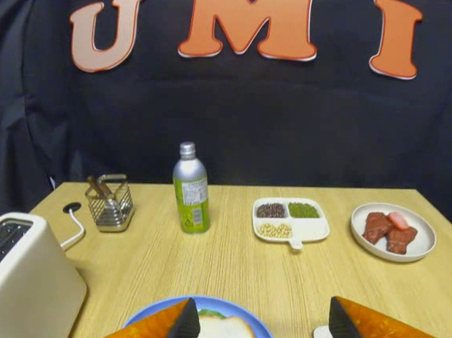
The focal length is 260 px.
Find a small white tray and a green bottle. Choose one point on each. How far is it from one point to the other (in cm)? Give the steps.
Small white tray: at (311, 228), depth: about 52.5 cm
Green bottle: at (188, 172), depth: about 43.8 cm
Difference in the image plane: about 25.9 cm
Depth difference = 52.5 - 43.8 = 8.7 cm
Straight-line distance = sqrt(difference in the image plane^2 + depth difference^2) = sqrt(25.9^2 + 8.7^2) = 27.3 cm
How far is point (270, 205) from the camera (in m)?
0.600
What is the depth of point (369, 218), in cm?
56.1
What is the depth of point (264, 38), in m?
0.540
